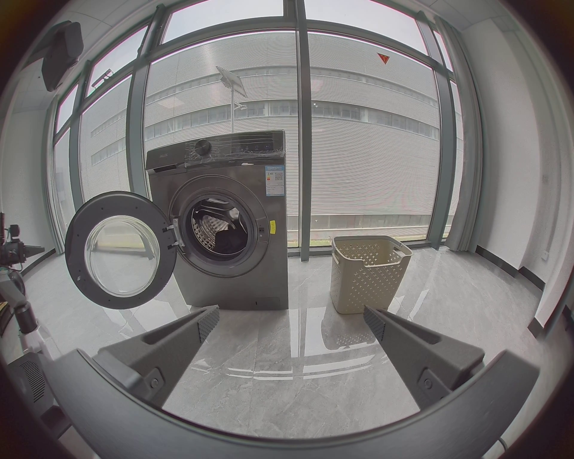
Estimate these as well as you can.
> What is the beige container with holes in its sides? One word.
Basket
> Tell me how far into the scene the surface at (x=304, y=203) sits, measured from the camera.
approximately 107.5 centimetres
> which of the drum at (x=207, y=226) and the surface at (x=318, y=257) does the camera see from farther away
the surface at (x=318, y=257)
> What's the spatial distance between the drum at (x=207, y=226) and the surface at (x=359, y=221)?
approximately 116.5 centimetres
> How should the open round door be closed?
Push its rim gently until it latches, keeping any fabric clear of the opening.
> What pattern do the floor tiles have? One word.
Marbled
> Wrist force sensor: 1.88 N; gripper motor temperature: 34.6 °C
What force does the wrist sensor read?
1.88 N
